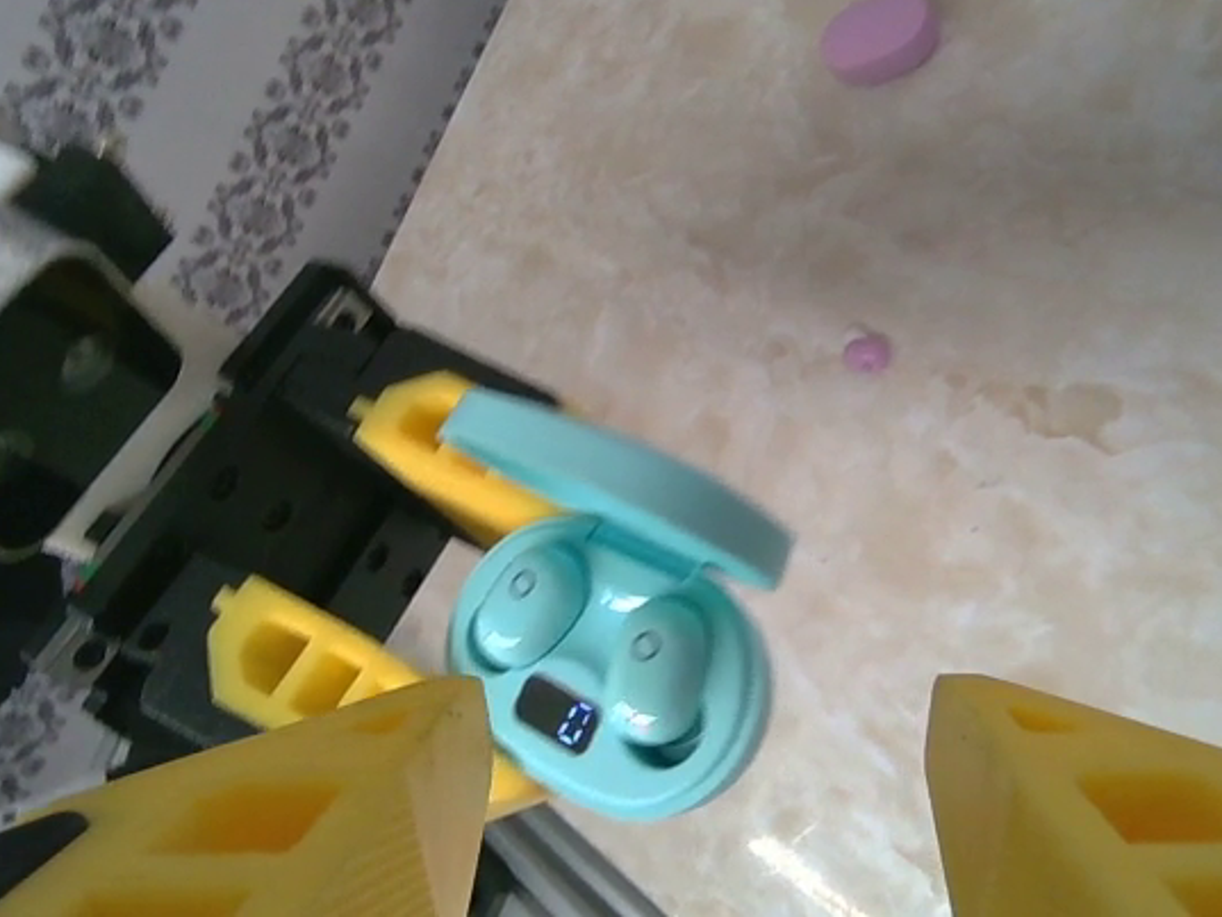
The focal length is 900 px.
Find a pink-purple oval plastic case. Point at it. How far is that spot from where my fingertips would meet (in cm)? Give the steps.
Where the fingertips would meet: at (709, 718), depth ≈ 9.3 cm
Pink-purple oval plastic case: at (881, 35), depth ≈ 45.5 cm
Forward = object depth − fingertip depth = 45.5 − 9.3 = 36.2 cm
Right of the fingertips ≈ 9.0 cm
Down from the fingertips ≈ -21.1 cm
Distance = √(forward² + right² + down²) = √(36.2² + 9.0² + (-21.1)²) = 42.9 cm
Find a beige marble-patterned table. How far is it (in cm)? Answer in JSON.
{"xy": [1113, 164], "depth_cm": 39.3}
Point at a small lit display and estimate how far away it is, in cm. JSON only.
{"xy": [563, 724], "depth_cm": 13.9}
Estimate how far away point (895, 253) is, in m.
0.441
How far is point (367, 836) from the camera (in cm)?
6.2
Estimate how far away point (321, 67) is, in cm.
67.6
